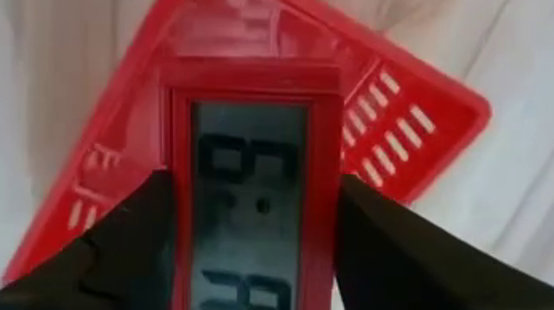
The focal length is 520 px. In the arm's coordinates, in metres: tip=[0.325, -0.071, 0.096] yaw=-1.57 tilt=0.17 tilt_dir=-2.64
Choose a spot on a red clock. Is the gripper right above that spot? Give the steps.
Red clock: at (248, 235)
Going straight down, the gripper lands at: (255, 196)
Error right in the picture ≈ -0.003 m
Error up in the picture ≈ 0.000 m
Picture right, in the arm's axes = (cos(yaw), sin(yaw)) = (cos(-1.57), sin(-1.57)) = (0.001, -1.000)
Picture up, in the arm's axes = (-sin(yaw), cos(yaw)) = (1.000, 0.001)
Move = error right × picture right + error up × picture up = -0.003 × (0.001, -1.000) + 0.000 × (1.000, 0.001) = (0.000, 0.003) m
Target = tip + move = (0.325, -0.071) + (0.000, 0.003) = (0.325, -0.068) m
Distance to move = √(0.000² + 0.003²) = 0.003 m
Lined up (within 0.02 m)? 0.003 < 0.02, so yes
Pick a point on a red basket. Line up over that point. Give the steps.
Red basket: at (420, 128)
Going straight down, the gripper lands at: (255, 196)
Error right in the picture ≈ 0.070 m
Error up in the picture ≈ -0.026 m, ignoring height (the point only appears above the landing spot because of the viewpoint)
Picture right, in the arm's axes = (cos(yaw), sin(yaw)) = (cos(-1.57), sin(-1.57)) = (0.001, -1.000)
Picture up, in the arm's axes = (-sin(yaw), cos(yaw)) = (1.000, 0.001)
Move = error right × picture right + error up × picture up = 0.070 × (0.001, -1.000) + (-0.026) × (1.000, 0.001) = (-0.026, -0.070) m
Target = tip + move = (0.325, -0.071) + (-0.026, -0.070) = (0.299, -0.141) m
Distance to move = √((-0.026)² + (-0.070)²) = 0.075 m
Lined up to begin with (within 0.02 m)? 0.075 ≥ 0.02, so no
